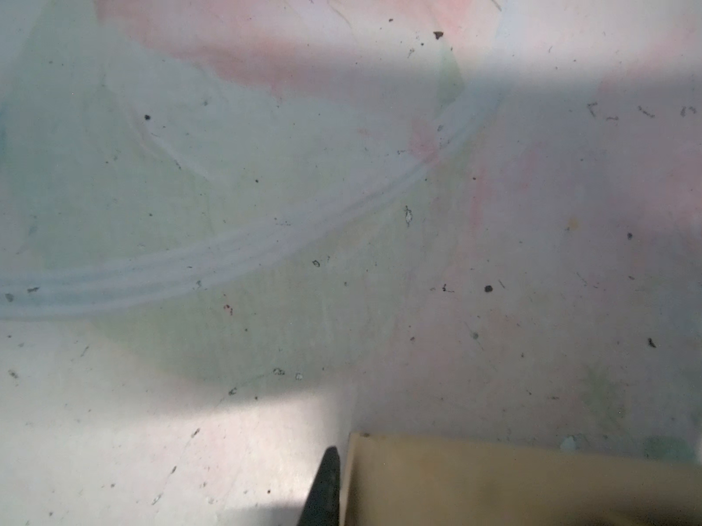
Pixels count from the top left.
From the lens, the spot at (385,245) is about 5.5 inches away.
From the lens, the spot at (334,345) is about 5.3 inches away.
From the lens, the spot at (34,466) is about 4.7 inches away.
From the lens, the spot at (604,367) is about 5.9 inches away.
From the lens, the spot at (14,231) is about 4.9 inches away.
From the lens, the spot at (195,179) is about 5.2 inches away.
